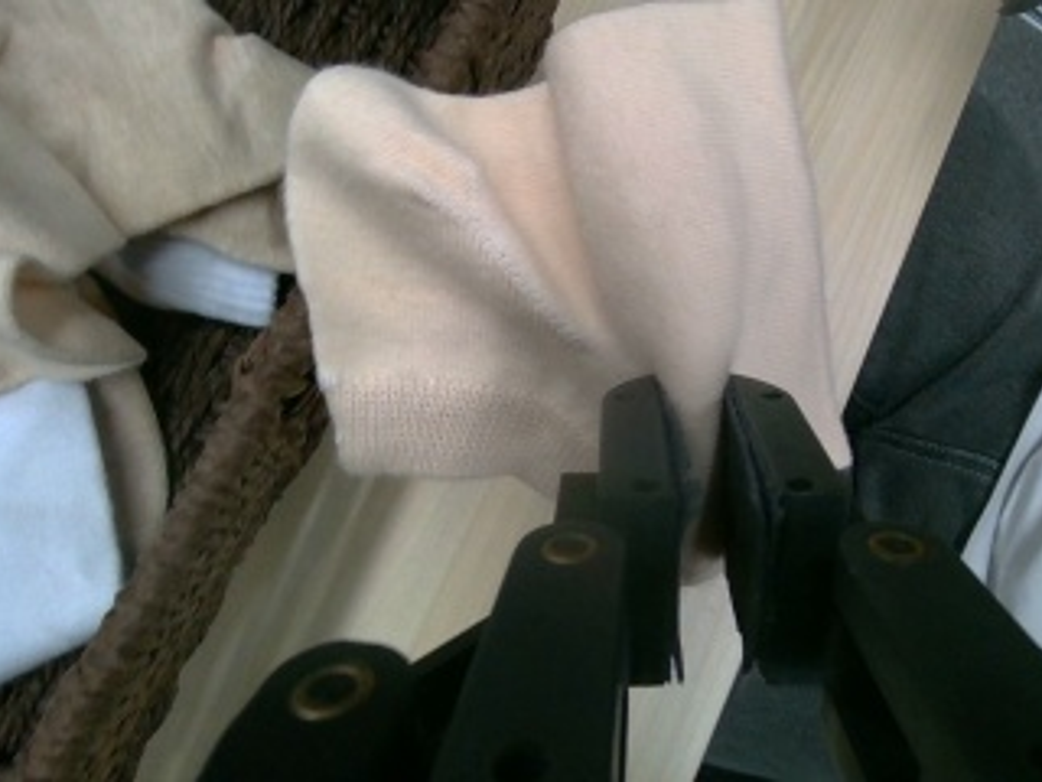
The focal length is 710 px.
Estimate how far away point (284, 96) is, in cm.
18.8
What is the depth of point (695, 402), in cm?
10.7
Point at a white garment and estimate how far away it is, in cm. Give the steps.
Pixel: (4, 539)
Endpoints: (27, 386), (27, 669)
Apparent size = 669 - 386 = 283 px
Actual size ~ 6.9 cm
Depth = focal length * actual size / apparent size = 710 * 6.9 / 283 = 17.3 cm
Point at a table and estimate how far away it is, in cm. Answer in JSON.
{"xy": [402, 552], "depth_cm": 21.8}
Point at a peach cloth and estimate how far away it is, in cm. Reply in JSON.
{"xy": [584, 246], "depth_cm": 11.1}
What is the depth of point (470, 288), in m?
0.111
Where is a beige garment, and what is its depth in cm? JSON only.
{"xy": [79, 180], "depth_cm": 18.3}
